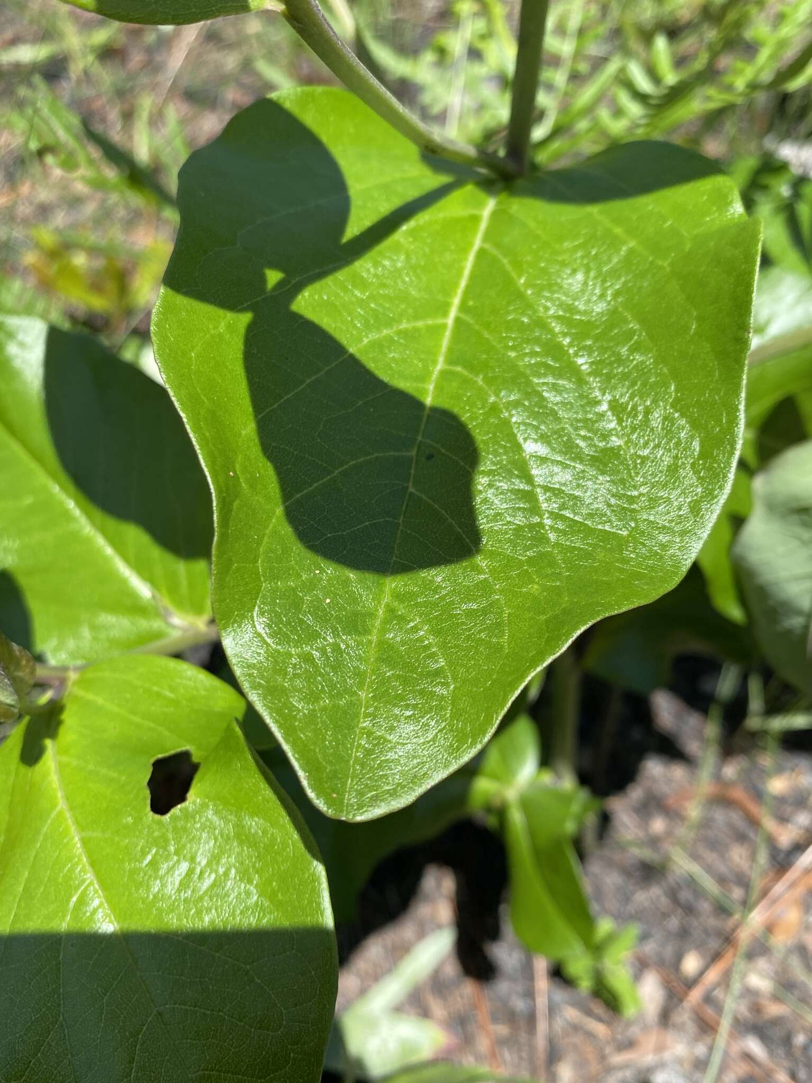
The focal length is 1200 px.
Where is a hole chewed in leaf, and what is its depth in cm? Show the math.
Position in the image: (171, 781)
Edges: (155, 814), (186, 749)
Apparent span = √((186 - 155)² + (814 - 749)²) = 72 px
Actual span ≈ 1.2 cm
Depth = focal length × actual span / apparent span = 1200 × 1.2 / 72 = 20.0 cm
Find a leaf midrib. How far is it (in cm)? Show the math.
Position in the image: (417, 443)
Edges: (343, 816), (490, 196)
Apparent span = √((490 - 343)² + (816 - 196)²) = 637 px
Actual span ≈ 7.3 cm
Depth = focal length × actual span / apparent span = 1200 × 7.3 / 637 = 13.8 cm
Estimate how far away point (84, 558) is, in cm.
16.8
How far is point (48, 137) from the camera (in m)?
0.20
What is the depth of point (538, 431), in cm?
12.9
